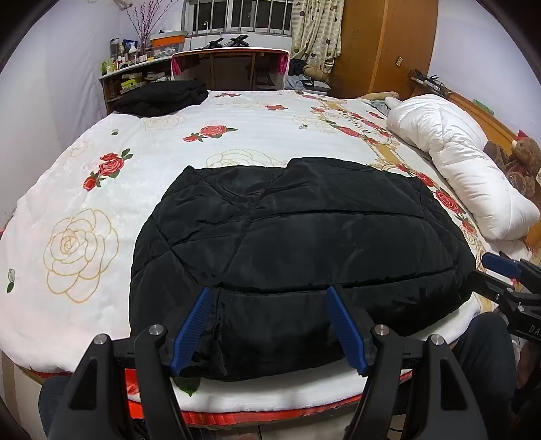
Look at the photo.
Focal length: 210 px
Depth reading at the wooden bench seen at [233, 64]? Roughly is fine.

139 cm

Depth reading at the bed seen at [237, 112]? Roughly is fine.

74 cm

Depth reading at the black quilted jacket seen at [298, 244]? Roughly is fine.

18 cm

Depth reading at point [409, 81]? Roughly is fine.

101 cm

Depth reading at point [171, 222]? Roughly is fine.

20 cm

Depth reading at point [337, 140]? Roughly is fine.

63 cm

